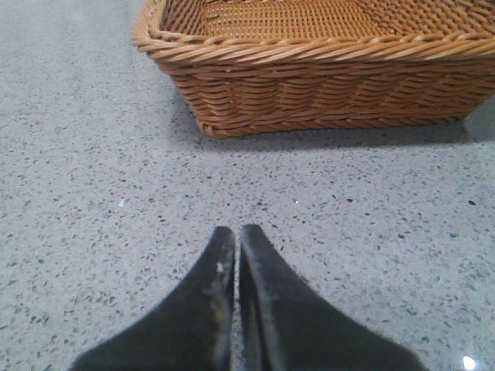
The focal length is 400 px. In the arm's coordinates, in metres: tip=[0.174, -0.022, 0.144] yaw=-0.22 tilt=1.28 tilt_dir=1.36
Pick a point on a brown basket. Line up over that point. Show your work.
Brown basket: pixel (271, 55)
Spot straight below the gripper: (230, 345)
Error right in the picture ≈ 0.017 m
Error up in the picture ≈ 0.104 m
Picture right, in the arm's axes = (cos(yaw), sin(yaw)) = (cos(-0.22), sin(-0.22)) = (0.976, -0.218)
Picture up, in the arm's axes = (-sin(yaw), cos(yaw)) = (0.218, 0.976)
Move = error right × picture right + error up × picture up = 0.017 × (0.976, -0.218) + 0.104 × (0.218, 0.976) = (0.039, 0.098) m
New position = tip + move = (0.174, -0.022) + (0.039, 0.098) = (0.213, 0.076) m
Length of the move = √(0.039² + 0.098²) = 0.105 m
Already lined up (within 0.02 m)? 0.105 ≥ 0.02, so no
